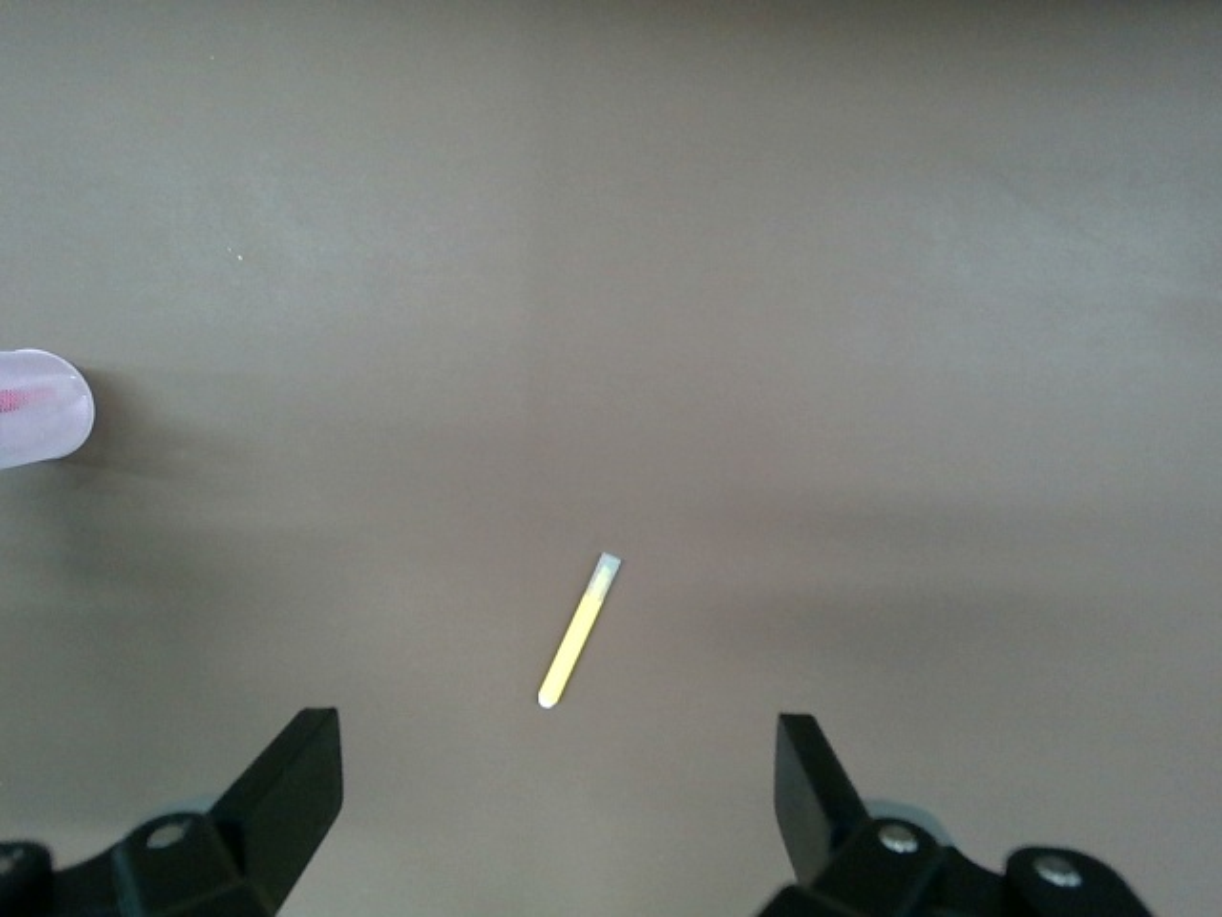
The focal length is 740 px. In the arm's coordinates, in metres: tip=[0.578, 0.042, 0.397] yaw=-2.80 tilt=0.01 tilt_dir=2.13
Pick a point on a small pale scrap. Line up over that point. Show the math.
Small pale scrap: at (608, 564)
Where the gripper would land: (595, 472)
Gap right in the picture ≈ 0.009 m
Gap up in the picture ≈ -0.071 m
Picture right, in the arm's axes = (cos(yaw), sin(yaw)) = (cos(-2.80), sin(-2.80)) = (-0.942, -0.335)
Picture up, in the arm's axes = (-sin(yaw), cos(yaw)) = (0.335, -0.942)
Move = gap right * picture right + gap up * picture up = 0.009 * (-0.942, -0.335) + (-0.071) * (0.335, -0.942) = (-0.032, 0.064) m
Target = tip + move = (0.578, 0.042) + (-0.032, 0.064) = (0.546, 0.106) m
Length of the move = sqrt((-0.032)^2 + 0.064^2) = 0.072 m
Lined up before moving (within 0.02 m)? 0.072 >= 0.02, so no
